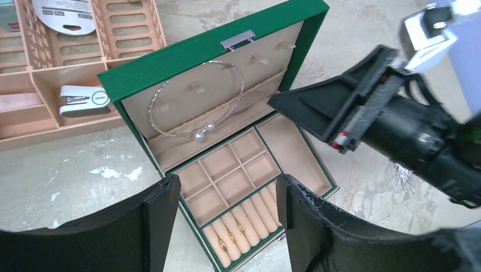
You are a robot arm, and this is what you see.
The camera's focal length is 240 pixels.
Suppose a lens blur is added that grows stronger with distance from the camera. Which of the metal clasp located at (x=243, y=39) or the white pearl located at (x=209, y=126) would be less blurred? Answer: The metal clasp.
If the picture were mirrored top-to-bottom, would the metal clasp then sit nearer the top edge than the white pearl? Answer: No.
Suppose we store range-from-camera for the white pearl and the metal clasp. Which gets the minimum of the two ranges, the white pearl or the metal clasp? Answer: The metal clasp.
